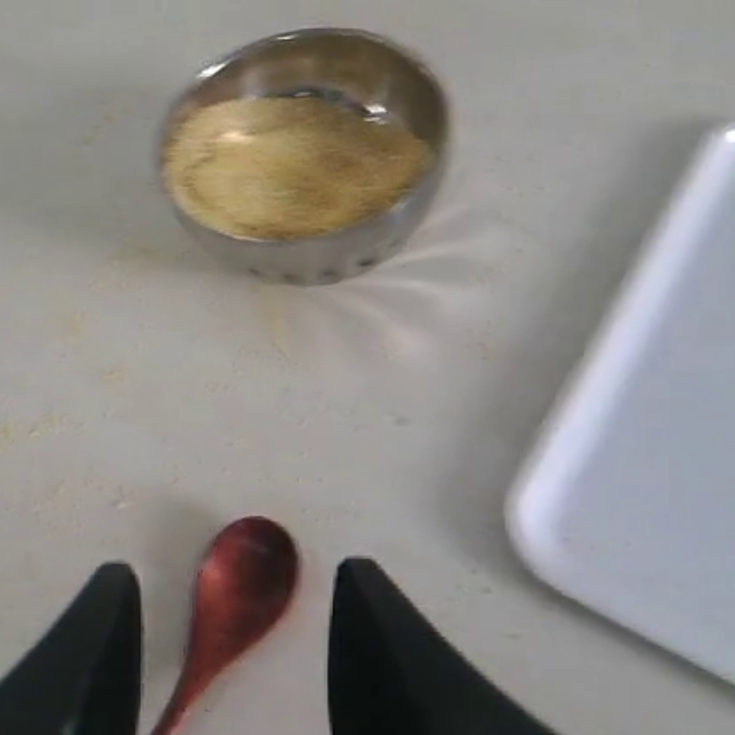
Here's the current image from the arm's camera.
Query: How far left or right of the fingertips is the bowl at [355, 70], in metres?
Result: right: 0.063 metres
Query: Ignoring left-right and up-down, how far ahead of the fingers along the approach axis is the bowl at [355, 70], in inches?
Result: 14.3 inches
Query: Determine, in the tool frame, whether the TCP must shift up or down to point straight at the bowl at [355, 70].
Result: up
